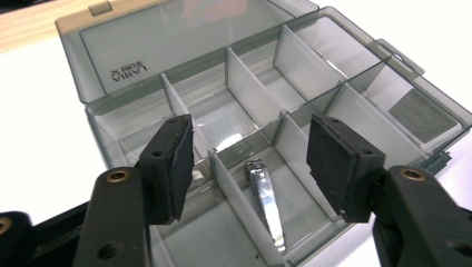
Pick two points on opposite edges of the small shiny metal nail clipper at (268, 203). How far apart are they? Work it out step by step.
True span ≈ 5.5 cm
Edges: (252, 161), (285, 247)
Apparent span = √((285 − 252)² + (247 − 161)²) = 92 px
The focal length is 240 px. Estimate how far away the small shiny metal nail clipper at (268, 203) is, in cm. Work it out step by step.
Distance = focal length × true span / apparent span = 240 × 5.5 / 92 = 14.3 cm
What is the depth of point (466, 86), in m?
0.215
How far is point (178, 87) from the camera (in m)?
0.173
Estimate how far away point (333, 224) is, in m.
0.147
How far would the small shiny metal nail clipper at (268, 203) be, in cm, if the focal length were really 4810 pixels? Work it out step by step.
Distance = focal length × true span / apparent span = 4810 × 5.5 / 92 = 287.6 cm
